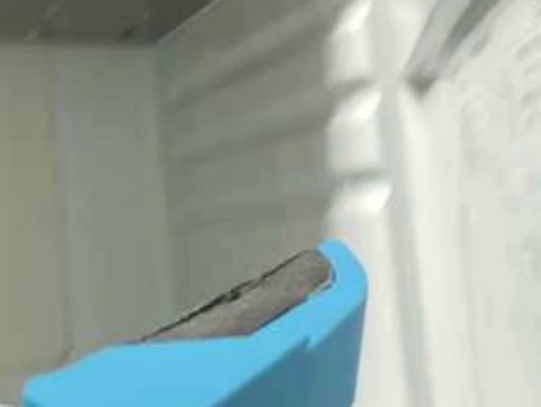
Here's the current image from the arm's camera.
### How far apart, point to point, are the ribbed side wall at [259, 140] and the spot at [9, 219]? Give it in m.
I'd say 0.195 m.

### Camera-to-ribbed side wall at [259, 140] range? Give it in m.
Depth: 0.457 m.

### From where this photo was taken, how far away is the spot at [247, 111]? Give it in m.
That's 0.465 m.

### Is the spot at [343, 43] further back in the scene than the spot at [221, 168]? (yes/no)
no

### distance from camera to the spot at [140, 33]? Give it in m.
Maybe 0.542 m.

